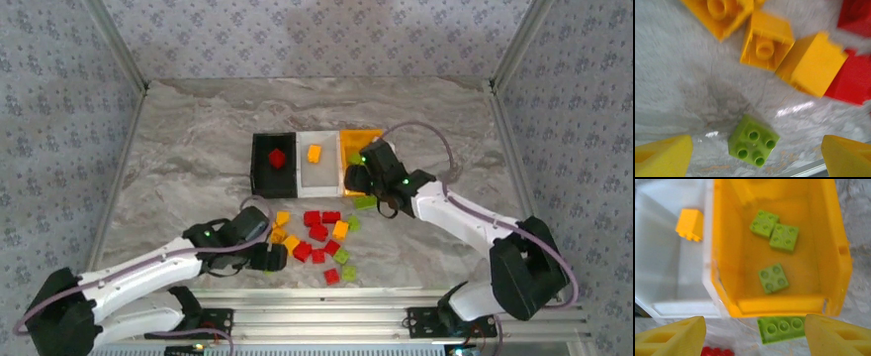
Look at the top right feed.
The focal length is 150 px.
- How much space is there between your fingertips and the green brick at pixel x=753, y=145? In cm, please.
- 3 centimetres.
